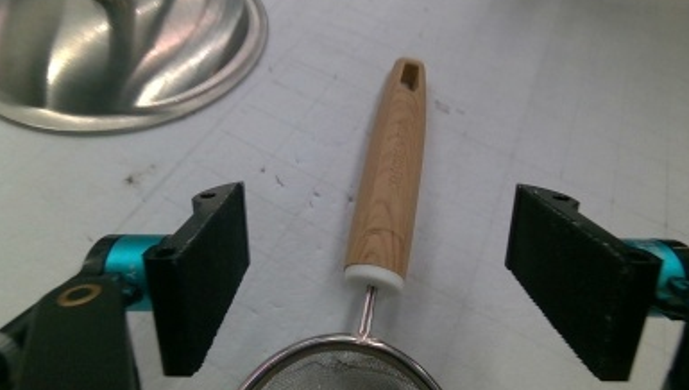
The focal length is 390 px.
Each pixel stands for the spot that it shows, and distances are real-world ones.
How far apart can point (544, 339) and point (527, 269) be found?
0.207 ft

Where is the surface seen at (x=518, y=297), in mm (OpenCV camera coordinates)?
(66, 39, 149)

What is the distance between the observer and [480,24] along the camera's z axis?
0.242 meters

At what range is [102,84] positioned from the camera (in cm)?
17.5

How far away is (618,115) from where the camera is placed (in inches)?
8.31

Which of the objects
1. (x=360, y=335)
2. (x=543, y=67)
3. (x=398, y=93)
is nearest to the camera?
(x=360, y=335)

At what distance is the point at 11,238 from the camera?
138 mm

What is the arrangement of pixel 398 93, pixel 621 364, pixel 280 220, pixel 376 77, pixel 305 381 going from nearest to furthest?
pixel 621 364
pixel 305 381
pixel 280 220
pixel 398 93
pixel 376 77

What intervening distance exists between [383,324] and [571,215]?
0.253ft

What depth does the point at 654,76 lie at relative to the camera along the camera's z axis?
0.235m

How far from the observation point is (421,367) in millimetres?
127

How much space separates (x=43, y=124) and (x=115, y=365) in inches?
6.26

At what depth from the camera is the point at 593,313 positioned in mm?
73

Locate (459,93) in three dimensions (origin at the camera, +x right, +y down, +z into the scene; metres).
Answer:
(0.061, -0.054, 0.206)

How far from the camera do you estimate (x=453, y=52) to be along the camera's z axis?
223 mm

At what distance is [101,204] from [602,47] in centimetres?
29.2

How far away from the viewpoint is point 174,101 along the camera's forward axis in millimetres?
177

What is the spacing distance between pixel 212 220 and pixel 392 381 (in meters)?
0.060

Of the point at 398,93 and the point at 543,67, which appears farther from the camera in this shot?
the point at 543,67

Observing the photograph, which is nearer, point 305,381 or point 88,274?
point 88,274

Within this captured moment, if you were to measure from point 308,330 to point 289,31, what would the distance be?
0.163 meters

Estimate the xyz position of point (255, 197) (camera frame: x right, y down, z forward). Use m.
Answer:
(-0.037, 0.001, 0.158)
